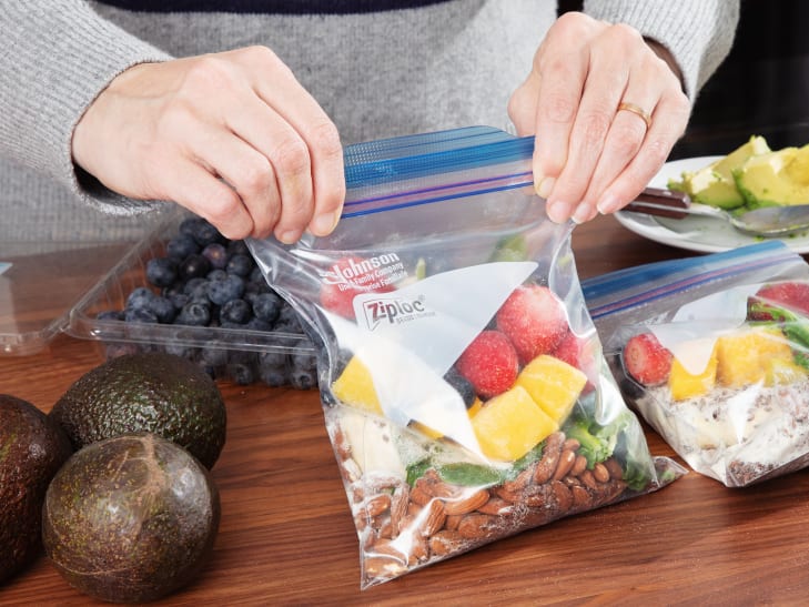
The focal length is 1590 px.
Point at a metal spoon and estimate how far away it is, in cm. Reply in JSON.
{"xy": [742, 221], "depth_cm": 102.7}
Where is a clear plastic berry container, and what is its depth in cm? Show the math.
Location: (184, 329)
Edges: (100, 280), (315, 353)
Span in the image = sqrt((315 - 100)^2 + (353 - 280)^2) = 227 px
Actual span: about 12.3 cm
Distance = focal length * actual span / span in the image = 1590 * 12.3 / 227 = 86.2 cm
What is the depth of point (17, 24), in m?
0.850
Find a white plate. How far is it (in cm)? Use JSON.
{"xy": [728, 239], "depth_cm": 101.9}
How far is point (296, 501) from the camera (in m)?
0.778
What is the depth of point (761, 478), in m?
0.762
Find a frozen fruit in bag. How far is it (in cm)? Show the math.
Location: (456, 354)
Edges: (393, 141), (493, 570)
Span in the image = sqrt((493 - 393)^2 + (570 - 141)^2) = 441 px
Actual span: about 20.9 cm
Distance = focal length * actual span / span in the image = 1590 * 20.9 / 441 = 75.4 cm
